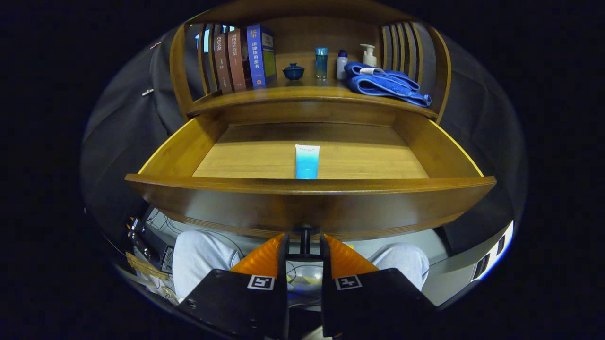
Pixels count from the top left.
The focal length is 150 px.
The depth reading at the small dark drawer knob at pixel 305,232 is five inches.
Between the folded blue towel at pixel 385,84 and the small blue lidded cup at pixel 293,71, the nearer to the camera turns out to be the folded blue towel.
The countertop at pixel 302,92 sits ten inches from the camera.
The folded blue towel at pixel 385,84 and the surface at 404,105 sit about three inches from each other.
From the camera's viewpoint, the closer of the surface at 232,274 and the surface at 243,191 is the surface at 232,274.
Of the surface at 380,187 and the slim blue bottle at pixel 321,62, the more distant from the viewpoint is the slim blue bottle at pixel 321,62.
